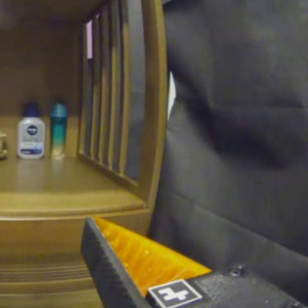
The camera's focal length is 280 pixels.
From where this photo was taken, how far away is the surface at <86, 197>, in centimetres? Estimated at 40.6 cm.
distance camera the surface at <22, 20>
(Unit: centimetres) The depth is 57.4 cm.
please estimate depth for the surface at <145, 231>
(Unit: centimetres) 40.0 cm, roughly.
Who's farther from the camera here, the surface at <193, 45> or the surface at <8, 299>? I'd go with the surface at <193, 45>.
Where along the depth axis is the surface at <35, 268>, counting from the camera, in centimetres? Roughly 33.3 cm from the viewpoint.
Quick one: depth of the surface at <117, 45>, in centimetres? 51.5 cm, roughly.
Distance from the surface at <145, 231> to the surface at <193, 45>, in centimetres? Around 80.3 cm, point to point.
